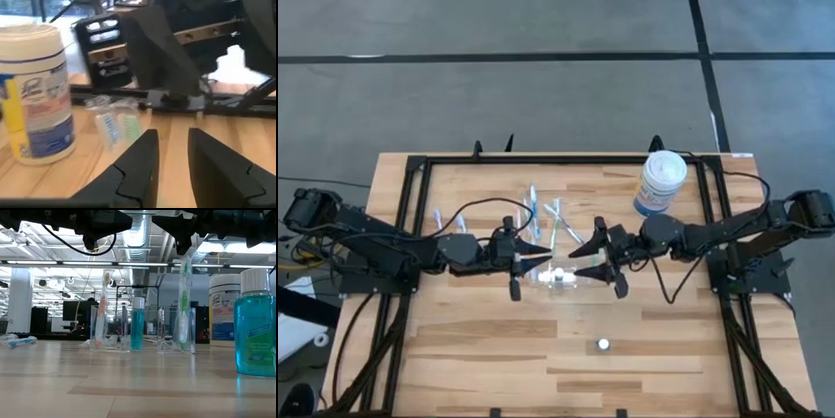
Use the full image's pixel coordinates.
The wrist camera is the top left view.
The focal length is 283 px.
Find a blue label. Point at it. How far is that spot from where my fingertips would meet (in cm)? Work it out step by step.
Where the fingertips would meet: pixel (176, 139), depth ≈ 11.0 cm
Blue label: pixel (33, 96), depth ≈ 41.3 cm
Ahead = object depth − fingertip depth = 41.3 − 11.0 = 30.3 cm
Right of the fingertips ≈ -18.0 cm
Down from the fingertips ≈ -1.0 cm
Distance = √(ahead² + right² + down²) = √(30.3² + (-18.0)² + (-1.0)²) = 35.3 cm
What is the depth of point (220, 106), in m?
0.611
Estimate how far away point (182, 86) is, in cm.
17.4
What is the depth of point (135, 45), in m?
0.194
